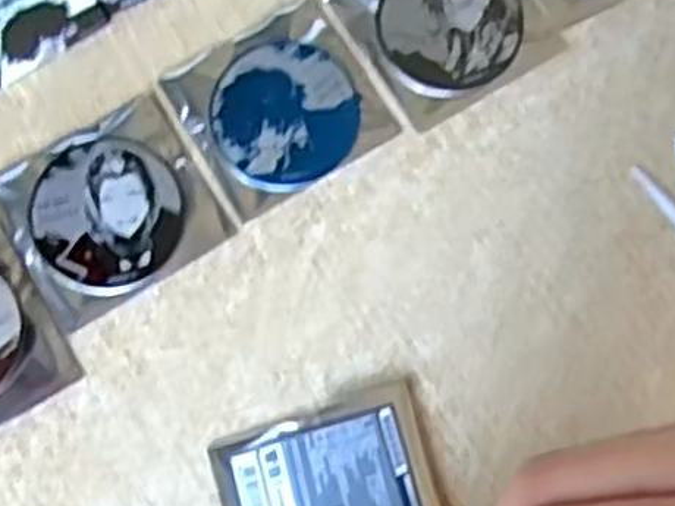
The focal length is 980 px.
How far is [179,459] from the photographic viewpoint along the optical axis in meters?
0.34

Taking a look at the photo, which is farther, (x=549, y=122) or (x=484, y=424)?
(x=549, y=122)

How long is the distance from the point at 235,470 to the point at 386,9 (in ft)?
0.60

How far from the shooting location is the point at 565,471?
0.603ft

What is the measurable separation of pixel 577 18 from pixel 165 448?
225 millimetres

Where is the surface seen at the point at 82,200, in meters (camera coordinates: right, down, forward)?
(-0.092, -0.019, 0.360)

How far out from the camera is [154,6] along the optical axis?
0.39 meters

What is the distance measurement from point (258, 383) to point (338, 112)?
10.5cm

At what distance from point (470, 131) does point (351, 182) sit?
0.163 feet

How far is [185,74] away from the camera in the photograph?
1.235 ft

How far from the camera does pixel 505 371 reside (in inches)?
13.38

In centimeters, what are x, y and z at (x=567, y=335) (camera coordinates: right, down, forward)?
(8.1, 2.9, 34.3)

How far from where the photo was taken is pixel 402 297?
0.35m

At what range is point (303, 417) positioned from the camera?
1.109 ft

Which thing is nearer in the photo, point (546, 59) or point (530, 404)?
point (530, 404)

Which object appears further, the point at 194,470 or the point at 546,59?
the point at 546,59

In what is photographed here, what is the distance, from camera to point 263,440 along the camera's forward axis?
13.15 inches

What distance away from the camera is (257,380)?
0.34 m

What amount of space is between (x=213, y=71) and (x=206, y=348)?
4.18 inches

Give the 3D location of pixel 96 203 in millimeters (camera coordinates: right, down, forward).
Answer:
(-88, -18, 361)

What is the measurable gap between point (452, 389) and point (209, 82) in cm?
14.7
